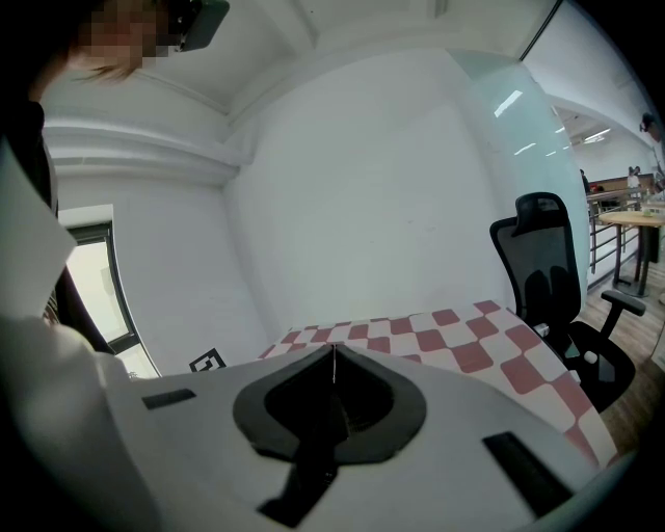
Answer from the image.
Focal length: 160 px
What depth does the camera see the spot at pixel <207, 169> at? 1037mm
What depth does the camera see the spot at pixel <236, 260> at? 1477mm
What depth does the camera see the spot at pixel <372, 306> at? 1131mm
What depth does the camera see the spot at pixel <342, 216> at? 1059mm
What depth does the camera see the spot at pixel <256, 221> at? 1320mm
What depth does the camera see the spot at pixel <406, 309> at? 1050mm
Compute the depth of the spot at pixel <245, 315> in camera coordinates. 1425mm
What's the distance between the spot at pixel <372, 306> and the spot at pixel <207, 169>? 1832mm
